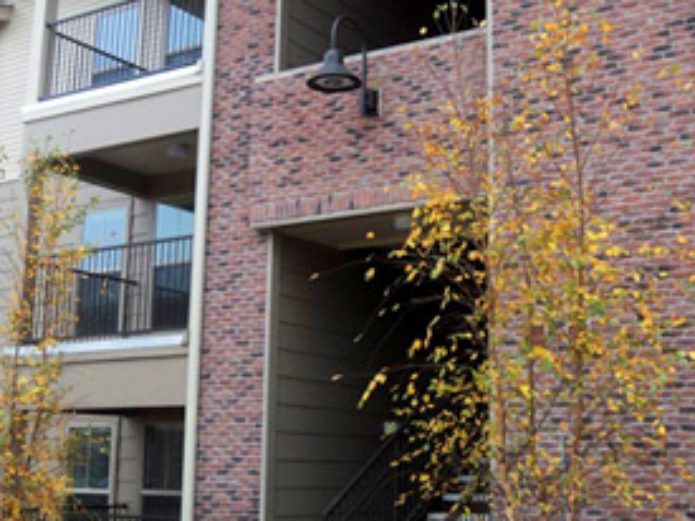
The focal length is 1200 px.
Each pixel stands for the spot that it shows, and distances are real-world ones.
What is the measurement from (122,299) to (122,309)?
5.0 inches

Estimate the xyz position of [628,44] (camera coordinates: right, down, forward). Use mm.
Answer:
(2131, -1641, 9053)

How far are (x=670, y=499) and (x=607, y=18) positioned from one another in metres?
3.62

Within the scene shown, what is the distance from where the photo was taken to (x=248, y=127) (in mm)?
11440

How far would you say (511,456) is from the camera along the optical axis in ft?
25.1

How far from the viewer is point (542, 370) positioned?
25.5 ft

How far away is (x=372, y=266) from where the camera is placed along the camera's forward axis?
11.9 meters

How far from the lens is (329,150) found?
10770mm

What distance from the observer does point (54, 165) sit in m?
12.4

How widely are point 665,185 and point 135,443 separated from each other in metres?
7.64

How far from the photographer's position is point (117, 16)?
14973mm

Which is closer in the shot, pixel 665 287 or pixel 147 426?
pixel 665 287

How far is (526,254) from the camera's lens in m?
7.50

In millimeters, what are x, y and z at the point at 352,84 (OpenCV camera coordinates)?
(45, -1523, 10403)

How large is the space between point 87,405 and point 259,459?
2.61 m

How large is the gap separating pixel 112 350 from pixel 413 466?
3.36 metres

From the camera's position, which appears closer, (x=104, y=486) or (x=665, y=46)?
(x=665, y=46)

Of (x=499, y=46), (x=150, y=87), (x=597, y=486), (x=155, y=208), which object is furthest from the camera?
(x=155, y=208)

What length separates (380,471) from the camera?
39.4 feet

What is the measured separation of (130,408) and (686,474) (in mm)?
6300

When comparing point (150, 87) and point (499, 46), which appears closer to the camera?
point (499, 46)

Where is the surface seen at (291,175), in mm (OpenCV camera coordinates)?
(-506, -774, 10985)

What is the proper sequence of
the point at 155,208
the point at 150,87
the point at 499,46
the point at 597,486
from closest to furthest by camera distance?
the point at 597,486, the point at 499,46, the point at 150,87, the point at 155,208
